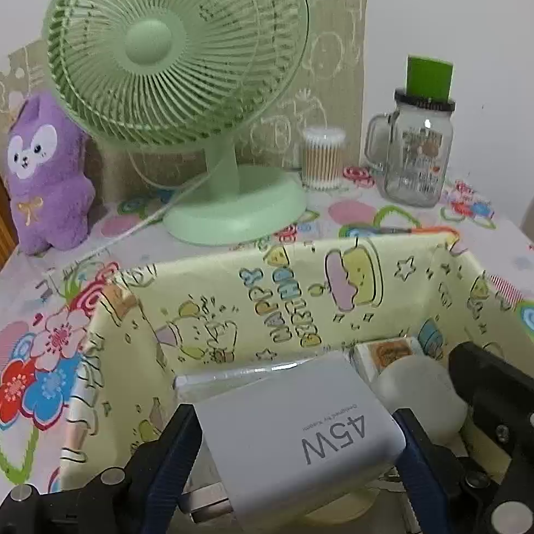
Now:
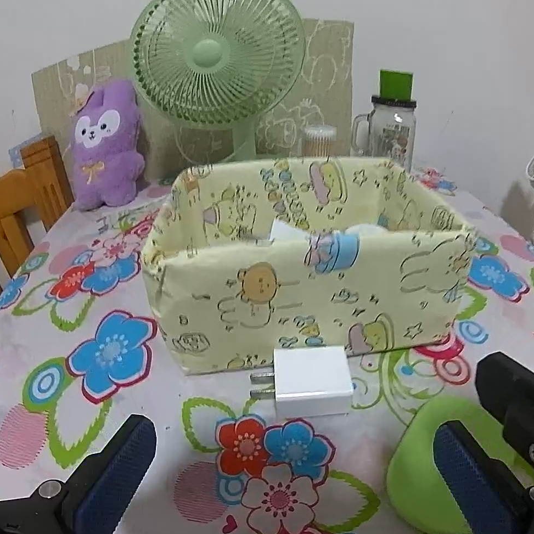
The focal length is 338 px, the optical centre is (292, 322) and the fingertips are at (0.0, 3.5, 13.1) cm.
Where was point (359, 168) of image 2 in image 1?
[405, 255]
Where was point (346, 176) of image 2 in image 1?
[384, 269]
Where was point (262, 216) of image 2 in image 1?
[248, 335]
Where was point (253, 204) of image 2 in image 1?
[232, 320]
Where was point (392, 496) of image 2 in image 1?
out of view
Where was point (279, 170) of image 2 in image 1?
[272, 267]
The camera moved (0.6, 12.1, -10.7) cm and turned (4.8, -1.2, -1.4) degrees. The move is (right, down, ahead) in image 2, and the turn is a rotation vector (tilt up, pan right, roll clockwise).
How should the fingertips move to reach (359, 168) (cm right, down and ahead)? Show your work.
Same point in image 1: (405, 255)
Lens distortion: too large to triangulate
Depth by eye ≈ 28.6 cm
Right of the camera ≈ 6.2 cm
Down from the camera ≈ -14.2 cm
From the fingertips = (right, down, depth) − fingertips = (6.2, -14.2, 28.6) − (0.0, 3.5, 13.1) = (6.2, -17.7, 15.5) cm
Would the fingertips close on that exact spot? no
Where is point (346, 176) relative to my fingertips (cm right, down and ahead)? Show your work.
Same point in image 1: (384, 269)
Lens distortion: too large to triangulate
Depth by eye ≈ 28.8 cm
Right of the camera ≈ 5.0 cm
Down from the camera ≈ -13.4 cm
From the fingertips = (right, down, depth) − fingertips = (5.0, -13.4, 28.8) − (0.0, 3.5, 13.1) = (5.0, -16.9, 15.7) cm
Would the fingertips close on that exact spot? no
